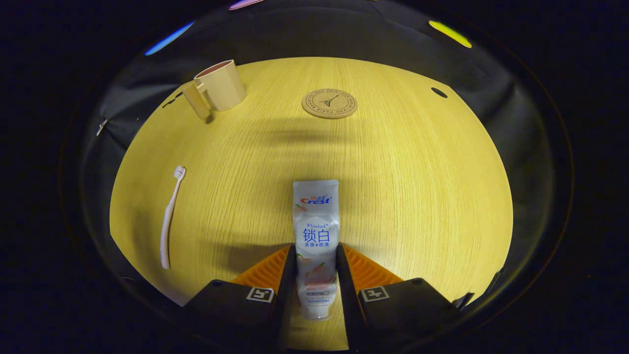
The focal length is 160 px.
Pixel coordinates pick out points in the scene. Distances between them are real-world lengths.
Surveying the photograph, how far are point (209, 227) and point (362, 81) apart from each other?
1.373ft

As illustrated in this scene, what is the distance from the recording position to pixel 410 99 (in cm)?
25.4

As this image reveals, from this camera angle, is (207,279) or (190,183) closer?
(207,279)

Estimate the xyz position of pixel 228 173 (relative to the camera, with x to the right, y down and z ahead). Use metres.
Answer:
(-0.114, -0.012, 0.186)

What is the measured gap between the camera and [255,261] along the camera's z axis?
0.459ft

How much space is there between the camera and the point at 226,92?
20.9 centimetres

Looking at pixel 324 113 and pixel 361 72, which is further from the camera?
pixel 361 72

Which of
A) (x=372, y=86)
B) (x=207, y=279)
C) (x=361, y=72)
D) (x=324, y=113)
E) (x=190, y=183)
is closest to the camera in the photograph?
(x=207, y=279)

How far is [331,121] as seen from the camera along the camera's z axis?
0.222m

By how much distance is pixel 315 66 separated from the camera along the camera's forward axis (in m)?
0.321

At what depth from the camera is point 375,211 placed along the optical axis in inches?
6.40

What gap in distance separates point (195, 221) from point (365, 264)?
0.203 meters

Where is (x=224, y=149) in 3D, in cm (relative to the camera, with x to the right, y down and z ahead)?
(-13.4, -5.4, 20.4)

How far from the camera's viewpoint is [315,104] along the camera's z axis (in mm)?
240

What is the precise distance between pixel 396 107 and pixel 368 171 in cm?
17.7

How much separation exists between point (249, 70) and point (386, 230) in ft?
1.795

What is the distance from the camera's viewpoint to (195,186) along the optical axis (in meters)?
0.178
